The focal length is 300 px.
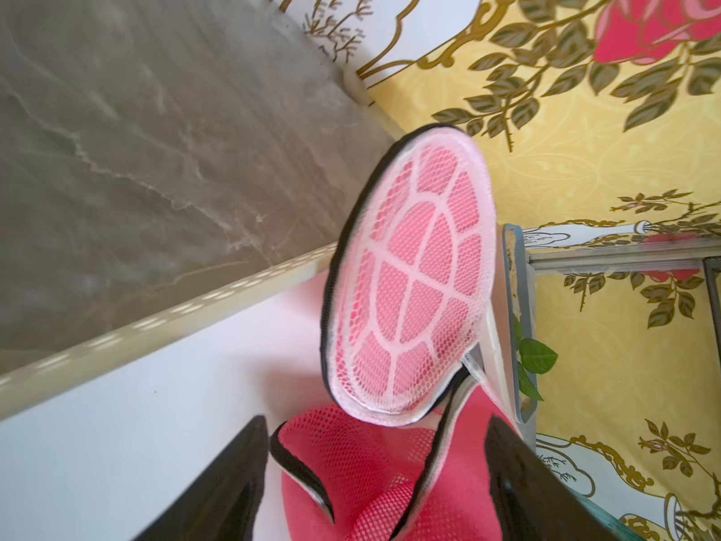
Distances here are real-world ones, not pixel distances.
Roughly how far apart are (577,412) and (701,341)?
247mm

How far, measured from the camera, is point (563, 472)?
24.34 inches

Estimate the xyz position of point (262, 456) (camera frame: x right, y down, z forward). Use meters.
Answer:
(-0.029, 0.052, 0.093)

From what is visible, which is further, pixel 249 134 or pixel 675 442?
pixel 675 442

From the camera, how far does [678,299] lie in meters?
0.558

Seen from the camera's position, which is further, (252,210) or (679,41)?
(679,41)

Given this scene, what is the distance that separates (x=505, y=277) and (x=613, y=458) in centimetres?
46.6

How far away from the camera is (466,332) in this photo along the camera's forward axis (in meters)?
0.242

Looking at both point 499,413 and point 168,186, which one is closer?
point 168,186

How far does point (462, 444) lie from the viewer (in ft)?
0.674

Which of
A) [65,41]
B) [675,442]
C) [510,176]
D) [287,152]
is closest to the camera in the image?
[65,41]

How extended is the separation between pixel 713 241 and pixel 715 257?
0.088ft

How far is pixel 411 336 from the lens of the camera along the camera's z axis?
8.35 inches

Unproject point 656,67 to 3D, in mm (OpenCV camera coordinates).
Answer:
(257, -165, 246)

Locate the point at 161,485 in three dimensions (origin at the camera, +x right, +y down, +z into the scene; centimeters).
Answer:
(-9.8, 9.9, 15.6)

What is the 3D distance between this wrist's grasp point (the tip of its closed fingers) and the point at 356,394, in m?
0.067

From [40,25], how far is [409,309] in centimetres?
22.7

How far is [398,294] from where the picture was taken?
0.193 m

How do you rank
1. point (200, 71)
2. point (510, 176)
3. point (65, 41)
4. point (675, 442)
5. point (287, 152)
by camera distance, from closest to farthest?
point (65, 41)
point (200, 71)
point (287, 152)
point (510, 176)
point (675, 442)

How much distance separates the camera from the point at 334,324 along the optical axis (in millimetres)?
134

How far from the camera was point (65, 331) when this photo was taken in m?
0.131

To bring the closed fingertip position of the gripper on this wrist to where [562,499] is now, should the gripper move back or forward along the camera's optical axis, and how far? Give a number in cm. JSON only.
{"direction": "back", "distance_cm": 3.4}

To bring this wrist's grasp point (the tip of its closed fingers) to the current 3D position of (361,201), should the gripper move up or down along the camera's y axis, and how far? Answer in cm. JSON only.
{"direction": "up", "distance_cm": 7.6}

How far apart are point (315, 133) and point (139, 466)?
8.78 inches

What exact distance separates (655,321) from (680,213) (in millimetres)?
228

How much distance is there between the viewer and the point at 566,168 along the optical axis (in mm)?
393

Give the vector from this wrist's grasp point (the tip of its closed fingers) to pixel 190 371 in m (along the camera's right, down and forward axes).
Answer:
(-0.094, 0.002, 0.069)
